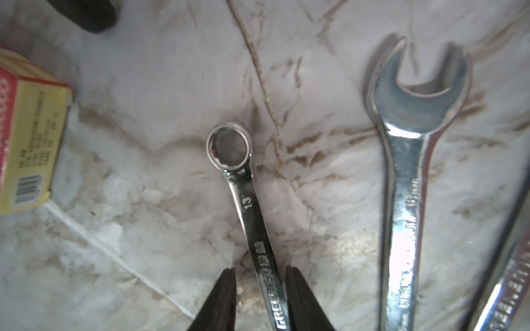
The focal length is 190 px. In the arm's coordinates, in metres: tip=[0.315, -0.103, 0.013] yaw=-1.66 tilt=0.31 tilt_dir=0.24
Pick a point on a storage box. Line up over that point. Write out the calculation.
Storage box: pixel (41, 92)
Where the gripper would land: (262, 275)
Error right in the image ~ -0.093 m
Error up in the image ~ 0.084 m
Image right, in the arm's axes = (cos(yaw), sin(yaw)) = (cos(-1.66), sin(-1.66)) = (-0.089, -0.996)
Image up, in the arm's axes = (-sin(yaw), cos(yaw)) = (0.996, -0.089)
Move = error right * image right + error up * image up = -0.093 * (-0.089, -0.996) + 0.084 * (0.996, -0.089) = (0.092, 0.085) m
Goal = tip + move = (0.315, -0.103) + (0.092, 0.085) = (0.407, -0.018) m
Length of the move = sqrt(0.092**2 + 0.085**2) = 0.125 m
Lined up already (within 0.02 m)? 0.125 >= 0.02, so no
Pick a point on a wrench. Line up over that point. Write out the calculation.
Wrench: pixel (411, 116)
Where the gripper would land: (262, 275)
Error right in the image ~ 0.061 m
Error up in the image ~ 0.074 m
Image right, in the arm's axes = (cos(yaw), sin(yaw)) = (cos(-1.66), sin(-1.66)) = (-0.089, -0.996)
Image up, in the arm's axes = (-sin(yaw), cos(yaw)) = (0.996, -0.089)
Move = error right * image right + error up * image up = 0.061 * (-0.089, -0.996) + 0.074 * (0.996, -0.089) = (0.068, -0.067) m
Goal = tip + move = (0.315, -0.103) + (0.068, -0.067) = (0.383, -0.170) m
Length of the move = sqrt(0.068**2 + (-0.067)**2) = 0.095 m
Lined up already (within 0.02 m)? 0.095 >= 0.02, so no
